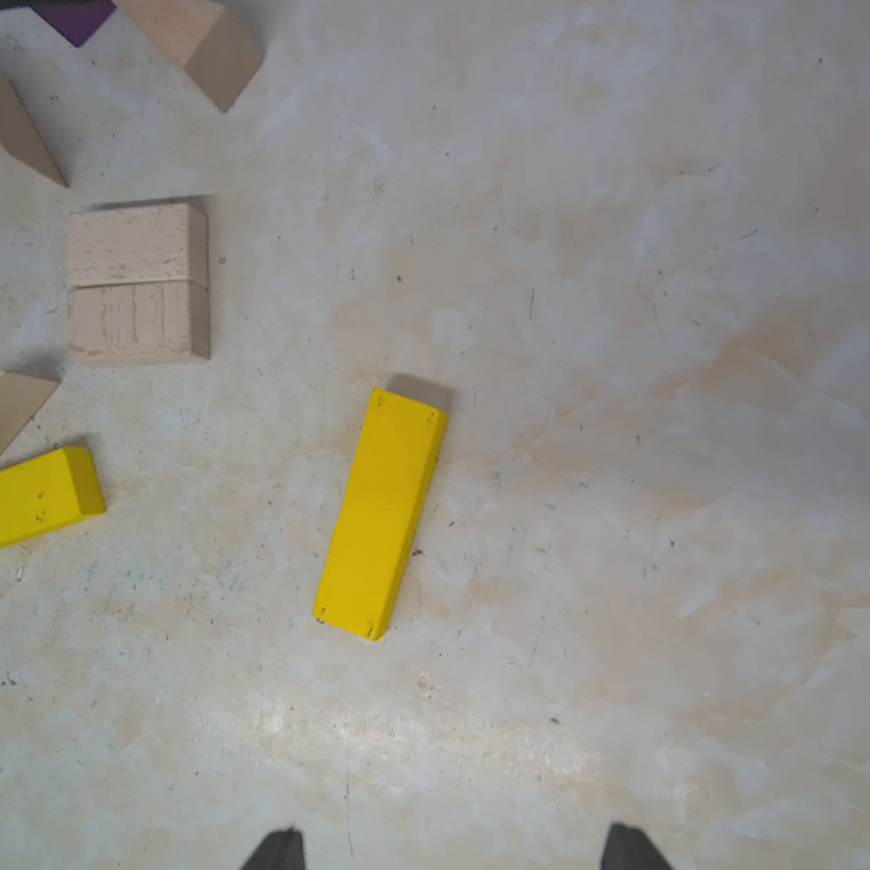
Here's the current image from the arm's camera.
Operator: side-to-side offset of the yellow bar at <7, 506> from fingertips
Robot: 205 mm left
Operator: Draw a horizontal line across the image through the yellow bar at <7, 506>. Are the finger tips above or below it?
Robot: below
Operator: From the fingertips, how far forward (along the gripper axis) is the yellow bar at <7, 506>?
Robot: roughly 169 mm
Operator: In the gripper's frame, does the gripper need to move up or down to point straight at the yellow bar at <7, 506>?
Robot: down
